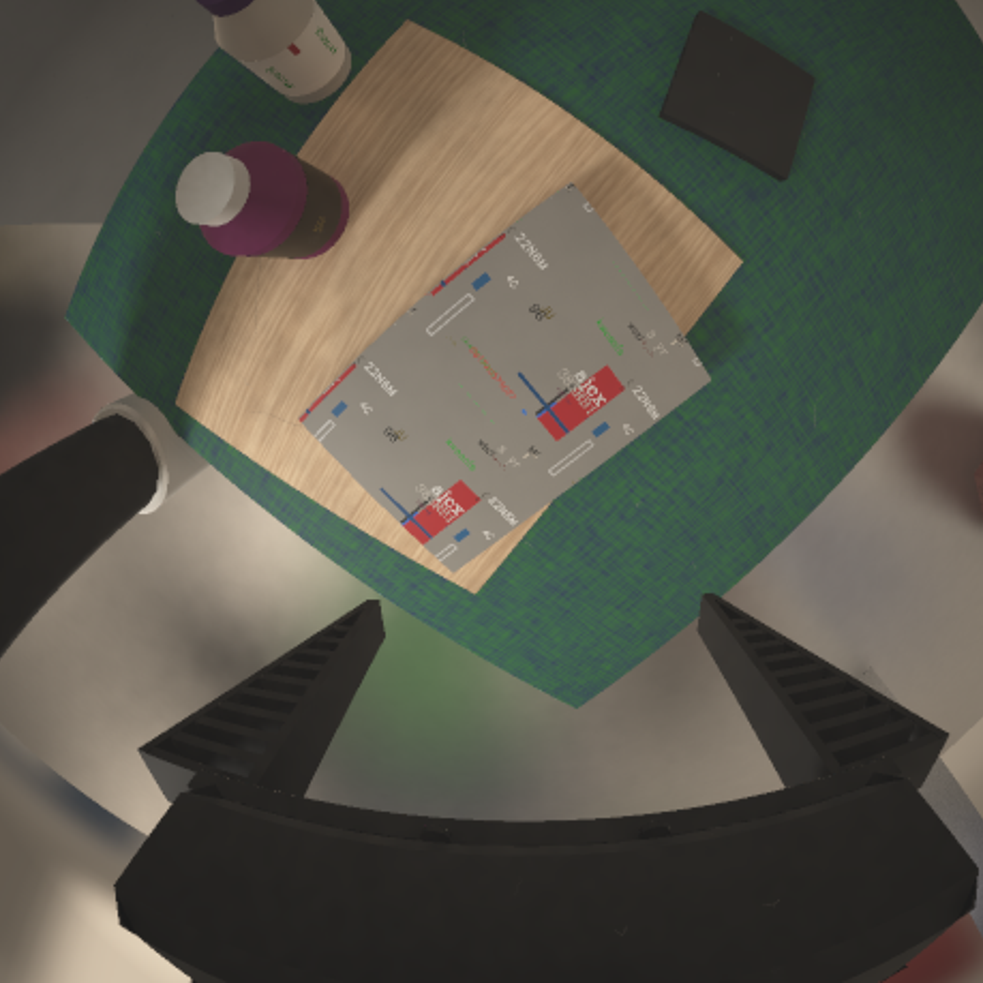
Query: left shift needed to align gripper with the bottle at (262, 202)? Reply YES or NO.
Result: YES.
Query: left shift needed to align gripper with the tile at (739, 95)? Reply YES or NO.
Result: NO.
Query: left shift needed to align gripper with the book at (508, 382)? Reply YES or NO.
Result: YES.
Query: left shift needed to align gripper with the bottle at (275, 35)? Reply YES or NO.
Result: YES.
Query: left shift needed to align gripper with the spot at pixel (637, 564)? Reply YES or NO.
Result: NO.
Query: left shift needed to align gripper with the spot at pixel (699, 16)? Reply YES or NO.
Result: NO.
